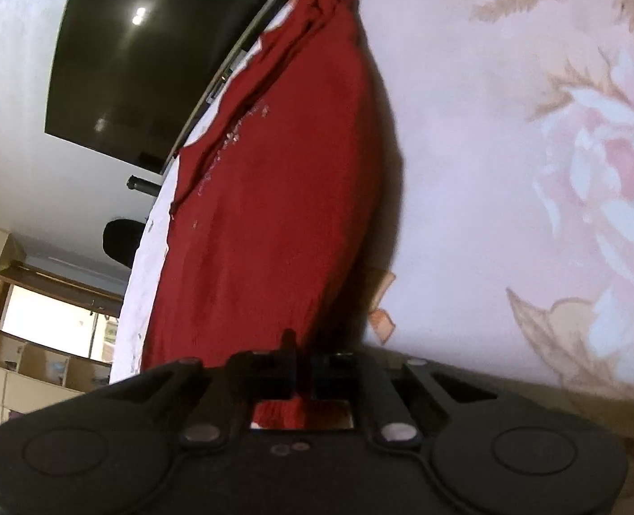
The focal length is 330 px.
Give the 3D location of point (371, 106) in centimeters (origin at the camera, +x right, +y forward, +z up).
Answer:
(3.3, 17.9, 8.9)

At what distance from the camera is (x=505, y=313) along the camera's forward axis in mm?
97

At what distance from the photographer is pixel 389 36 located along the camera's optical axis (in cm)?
19.7

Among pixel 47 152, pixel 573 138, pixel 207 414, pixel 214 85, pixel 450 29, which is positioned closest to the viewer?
pixel 207 414

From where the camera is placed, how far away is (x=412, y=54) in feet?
0.568

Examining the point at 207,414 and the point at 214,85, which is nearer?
the point at 207,414

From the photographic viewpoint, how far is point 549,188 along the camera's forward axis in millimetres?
93

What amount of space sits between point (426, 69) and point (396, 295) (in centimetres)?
13.0

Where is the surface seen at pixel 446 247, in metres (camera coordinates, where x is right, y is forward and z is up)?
(0.052, 0.124, 0.004)

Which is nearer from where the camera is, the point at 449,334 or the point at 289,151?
the point at 449,334

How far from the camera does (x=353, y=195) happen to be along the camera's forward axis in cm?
15.7

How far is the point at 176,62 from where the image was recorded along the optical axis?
1.009 m

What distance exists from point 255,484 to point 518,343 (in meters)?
0.089

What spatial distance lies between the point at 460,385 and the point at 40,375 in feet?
12.252

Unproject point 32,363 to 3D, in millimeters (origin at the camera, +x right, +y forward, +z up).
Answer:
(-2842, 2268, -1071)

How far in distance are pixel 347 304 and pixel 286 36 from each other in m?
0.367

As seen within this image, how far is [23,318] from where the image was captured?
241.9 centimetres

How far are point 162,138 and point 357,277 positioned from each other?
4.927 feet

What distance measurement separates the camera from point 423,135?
150 mm

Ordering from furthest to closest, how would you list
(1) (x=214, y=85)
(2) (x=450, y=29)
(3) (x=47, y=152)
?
(3) (x=47, y=152) → (1) (x=214, y=85) → (2) (x=450, y=29)

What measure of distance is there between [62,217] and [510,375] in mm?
3046

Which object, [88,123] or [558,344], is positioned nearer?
[558,344]

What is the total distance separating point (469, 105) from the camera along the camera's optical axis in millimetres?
132
